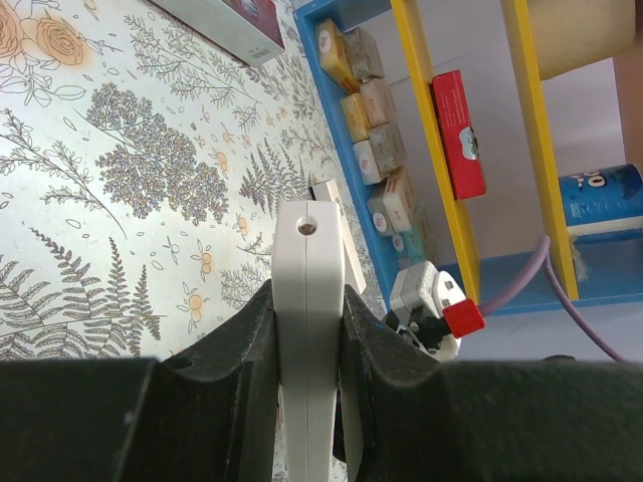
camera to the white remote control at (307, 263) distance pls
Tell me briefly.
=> 10.1cm, roughly.
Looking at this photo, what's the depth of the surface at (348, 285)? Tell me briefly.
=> 13.8cm.
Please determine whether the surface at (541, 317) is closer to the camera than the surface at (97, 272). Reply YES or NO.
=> NO
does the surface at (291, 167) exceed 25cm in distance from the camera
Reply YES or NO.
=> YES
